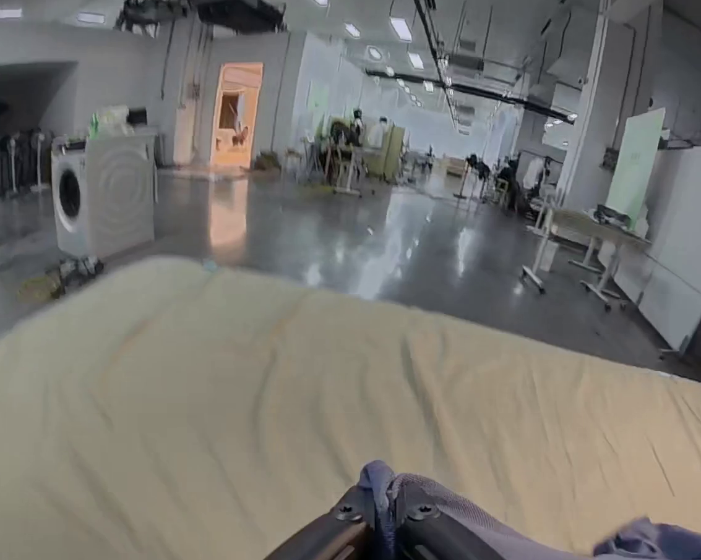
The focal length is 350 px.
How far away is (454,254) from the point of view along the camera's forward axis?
3.32 meters

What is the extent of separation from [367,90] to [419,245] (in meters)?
5.19

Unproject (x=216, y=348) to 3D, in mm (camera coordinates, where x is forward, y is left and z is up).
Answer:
(608, 245, -118)

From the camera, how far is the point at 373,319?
793 millimetres

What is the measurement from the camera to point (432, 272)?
2.73m

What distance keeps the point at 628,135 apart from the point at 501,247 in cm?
224.2

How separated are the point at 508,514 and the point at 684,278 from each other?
10.082 ft

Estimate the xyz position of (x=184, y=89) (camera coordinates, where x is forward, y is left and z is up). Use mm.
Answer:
(6377, 3538, 4121)

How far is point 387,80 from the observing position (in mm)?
6834

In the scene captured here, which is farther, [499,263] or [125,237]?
[499,263]

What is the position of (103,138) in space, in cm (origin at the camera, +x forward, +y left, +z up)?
(175.7, 151.9, 92.6)

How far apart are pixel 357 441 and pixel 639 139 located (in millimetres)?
4389

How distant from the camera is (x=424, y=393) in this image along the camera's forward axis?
56.3 centimetres

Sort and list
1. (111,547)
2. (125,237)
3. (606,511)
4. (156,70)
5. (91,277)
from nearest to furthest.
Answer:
1. (111,547)
2. (606,511)
3. (91,277)
4. (125,237)
5. (156,70)

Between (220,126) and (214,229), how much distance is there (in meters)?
5.35

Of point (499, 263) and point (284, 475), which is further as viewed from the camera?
point (499, 263)

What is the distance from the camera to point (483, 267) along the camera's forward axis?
10.201 feet

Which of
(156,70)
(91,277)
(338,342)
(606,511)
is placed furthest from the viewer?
(156,70)

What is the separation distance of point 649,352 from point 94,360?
310.0cm

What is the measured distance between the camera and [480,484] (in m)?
0.39

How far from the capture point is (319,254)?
107.74 inches

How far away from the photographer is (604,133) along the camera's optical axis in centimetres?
444.7

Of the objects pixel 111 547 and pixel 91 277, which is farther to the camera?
pixel 91 277
